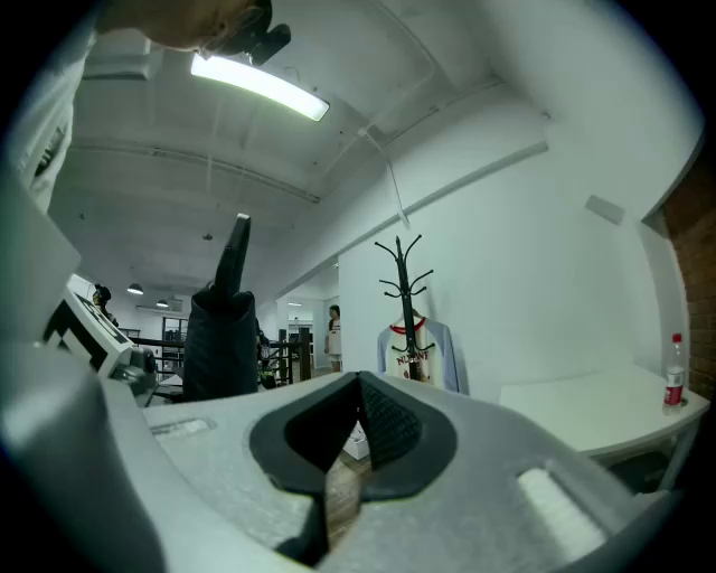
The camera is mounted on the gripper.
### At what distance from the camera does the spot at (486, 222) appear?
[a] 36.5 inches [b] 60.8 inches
[a]

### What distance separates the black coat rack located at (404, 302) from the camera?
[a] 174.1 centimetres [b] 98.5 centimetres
[b]

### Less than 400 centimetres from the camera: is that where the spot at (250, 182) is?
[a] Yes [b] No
[a]

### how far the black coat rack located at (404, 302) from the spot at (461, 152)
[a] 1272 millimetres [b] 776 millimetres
[a]

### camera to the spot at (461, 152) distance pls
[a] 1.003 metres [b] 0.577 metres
[a]

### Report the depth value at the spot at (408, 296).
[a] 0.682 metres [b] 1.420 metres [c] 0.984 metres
[c]

